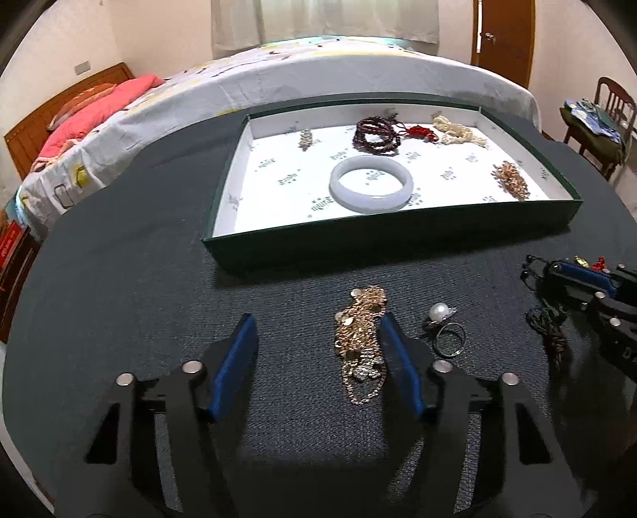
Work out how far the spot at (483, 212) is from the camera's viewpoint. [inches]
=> About 5.0 inches from the camera.
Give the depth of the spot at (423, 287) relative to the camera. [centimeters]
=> About 13.5 centimeters from the camera.
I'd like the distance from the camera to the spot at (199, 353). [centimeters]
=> I'd say 12.1 centimeters.
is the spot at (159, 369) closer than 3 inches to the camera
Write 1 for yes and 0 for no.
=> 0
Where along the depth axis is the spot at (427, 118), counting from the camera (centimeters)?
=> 26.6 centimeters.
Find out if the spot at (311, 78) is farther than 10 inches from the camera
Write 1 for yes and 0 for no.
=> 1
